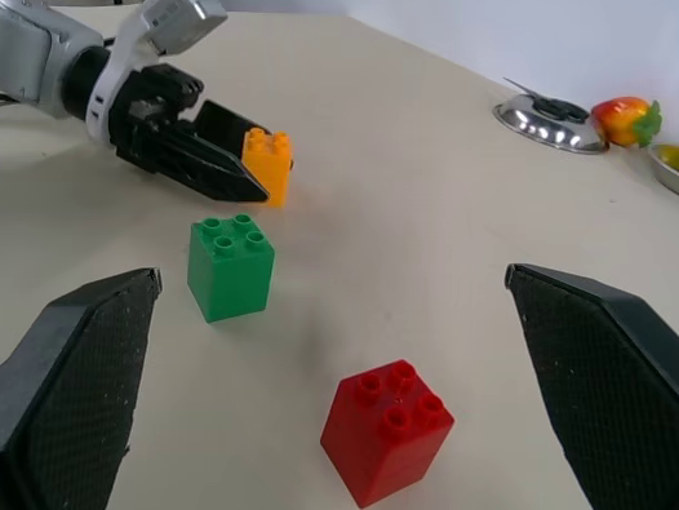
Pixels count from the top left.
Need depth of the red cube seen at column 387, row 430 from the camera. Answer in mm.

175 mm

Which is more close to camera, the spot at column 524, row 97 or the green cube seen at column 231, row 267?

the green cube seen at column 231, row 267

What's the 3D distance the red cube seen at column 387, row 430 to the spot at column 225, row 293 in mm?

104 mm

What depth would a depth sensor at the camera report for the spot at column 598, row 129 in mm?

610 mm

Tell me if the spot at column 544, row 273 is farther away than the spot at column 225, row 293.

no

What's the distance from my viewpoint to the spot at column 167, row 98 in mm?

306 mm

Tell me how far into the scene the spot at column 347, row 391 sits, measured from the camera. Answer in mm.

187 mm

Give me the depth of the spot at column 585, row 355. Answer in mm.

79 mm

